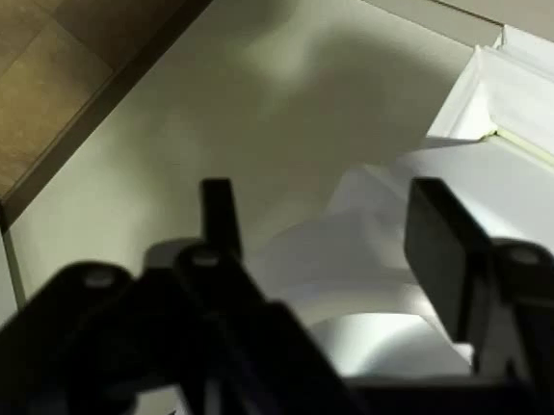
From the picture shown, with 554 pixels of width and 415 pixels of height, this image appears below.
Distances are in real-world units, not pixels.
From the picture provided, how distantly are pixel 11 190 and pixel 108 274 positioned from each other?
5.283 ft

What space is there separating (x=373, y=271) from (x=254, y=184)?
0.851 metres

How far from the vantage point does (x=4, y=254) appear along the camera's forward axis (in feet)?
4.435

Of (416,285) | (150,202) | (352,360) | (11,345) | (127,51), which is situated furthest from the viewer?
(127,51)

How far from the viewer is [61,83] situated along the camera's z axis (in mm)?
1548

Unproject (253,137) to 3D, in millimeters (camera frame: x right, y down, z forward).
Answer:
(-40, -118, 1176)

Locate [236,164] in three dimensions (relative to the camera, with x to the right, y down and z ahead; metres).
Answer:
(-0.068, -0.072, 1.167)

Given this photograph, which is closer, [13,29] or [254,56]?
[254,56]

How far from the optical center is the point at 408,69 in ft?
3.412

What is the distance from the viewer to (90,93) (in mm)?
1593

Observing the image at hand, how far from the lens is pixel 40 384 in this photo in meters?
0.092

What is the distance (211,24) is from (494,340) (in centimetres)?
141.0

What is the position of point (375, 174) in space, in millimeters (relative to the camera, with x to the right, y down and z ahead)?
(43, -15, 324)

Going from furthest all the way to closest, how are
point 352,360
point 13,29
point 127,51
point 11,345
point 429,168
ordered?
point 127,51
point 13,29
point 352,360
point 429,168
point 11,345

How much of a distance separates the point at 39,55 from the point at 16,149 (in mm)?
229

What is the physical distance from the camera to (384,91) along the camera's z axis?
104.6 cm

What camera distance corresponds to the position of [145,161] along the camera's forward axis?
1.340 m

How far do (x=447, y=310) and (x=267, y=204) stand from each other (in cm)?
91.4

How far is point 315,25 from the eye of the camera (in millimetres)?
1240

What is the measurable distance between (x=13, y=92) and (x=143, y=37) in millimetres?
320

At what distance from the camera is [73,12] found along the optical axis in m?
1.484

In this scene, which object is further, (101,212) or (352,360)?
(101,212)

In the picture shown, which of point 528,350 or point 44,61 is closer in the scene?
point 528,350
